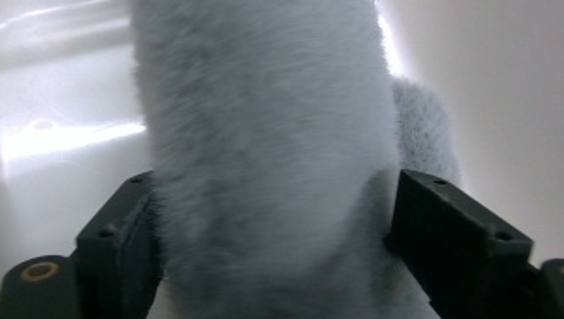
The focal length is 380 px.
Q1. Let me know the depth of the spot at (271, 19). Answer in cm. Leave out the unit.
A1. 9.0

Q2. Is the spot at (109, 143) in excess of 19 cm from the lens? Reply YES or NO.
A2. NO

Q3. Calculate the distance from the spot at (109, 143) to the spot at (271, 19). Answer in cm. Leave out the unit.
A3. 8.9

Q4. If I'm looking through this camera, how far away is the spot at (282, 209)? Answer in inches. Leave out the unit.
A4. 3.3

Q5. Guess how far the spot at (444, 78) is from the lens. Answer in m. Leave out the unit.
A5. 0.195

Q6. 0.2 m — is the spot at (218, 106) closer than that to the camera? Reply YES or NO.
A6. YES

